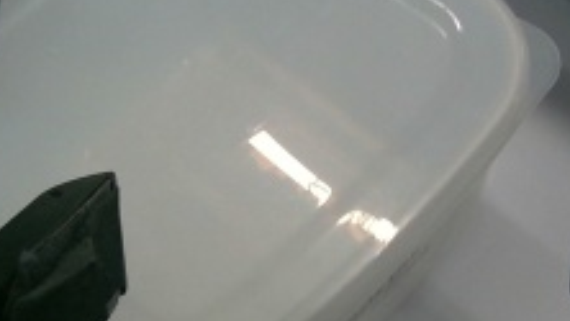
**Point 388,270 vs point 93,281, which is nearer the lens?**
point 93,281

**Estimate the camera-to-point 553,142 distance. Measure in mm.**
168 mm

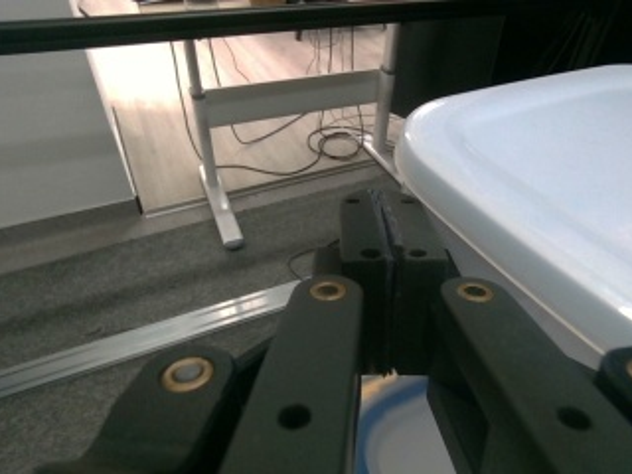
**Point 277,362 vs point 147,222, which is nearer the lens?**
point 277,362

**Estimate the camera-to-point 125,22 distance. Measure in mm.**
722 mm

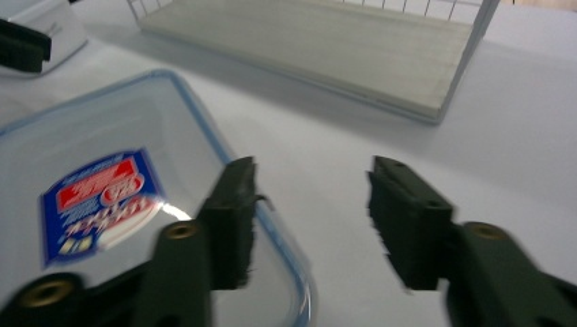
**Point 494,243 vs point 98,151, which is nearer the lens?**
point 494,243

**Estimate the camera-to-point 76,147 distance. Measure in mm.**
157 mm

